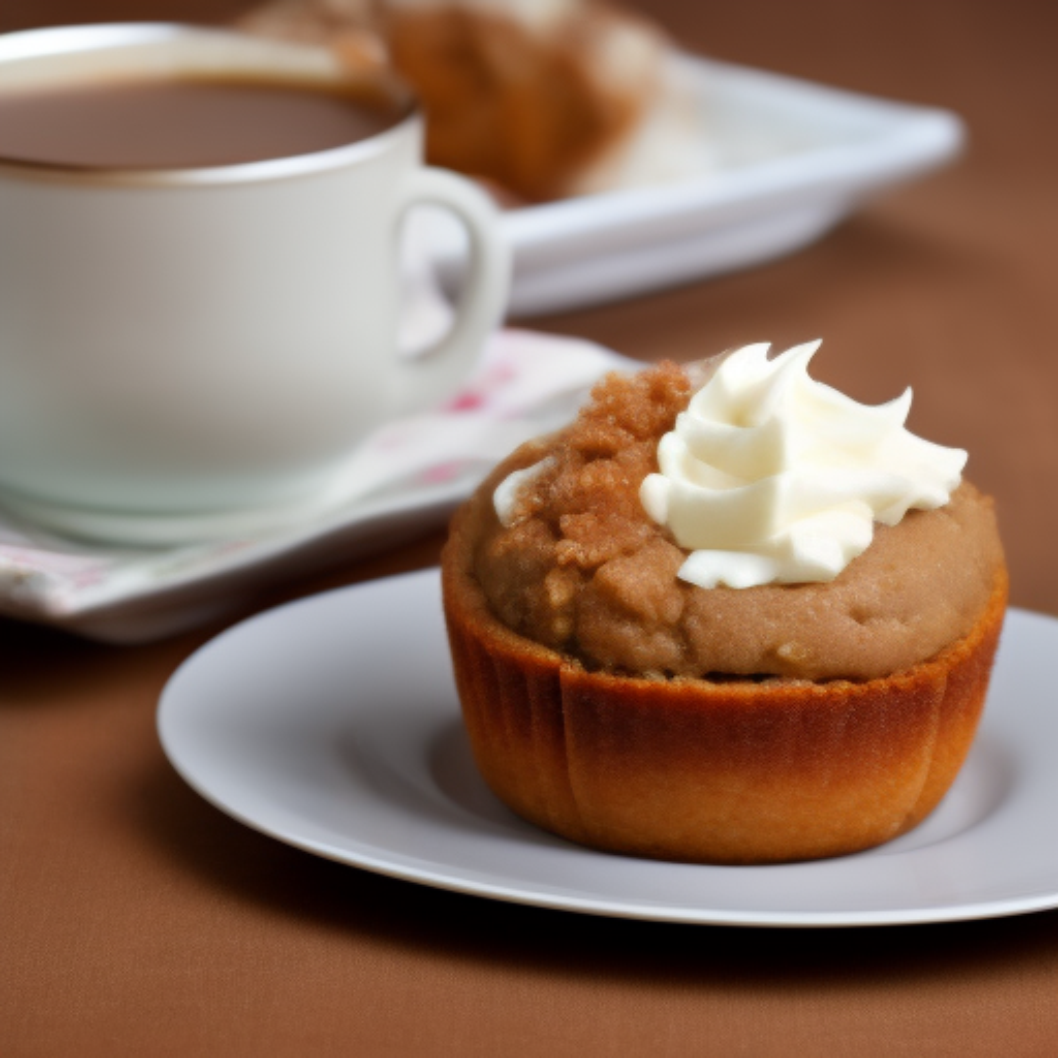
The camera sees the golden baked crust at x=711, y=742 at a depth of 15.4 inches.
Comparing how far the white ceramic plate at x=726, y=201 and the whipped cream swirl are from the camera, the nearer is the whipped cream swirl.
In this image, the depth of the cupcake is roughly 15.3 inches.
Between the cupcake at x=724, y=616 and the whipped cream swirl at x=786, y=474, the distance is 0.8 inches.
